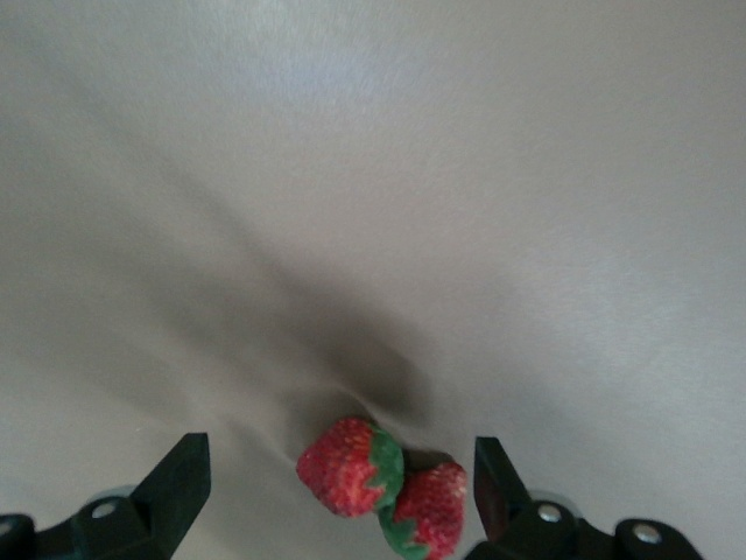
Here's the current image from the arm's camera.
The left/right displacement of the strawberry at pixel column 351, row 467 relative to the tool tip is 0.3 centimetres right.
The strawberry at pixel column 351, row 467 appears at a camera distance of 14.8 centimetres.
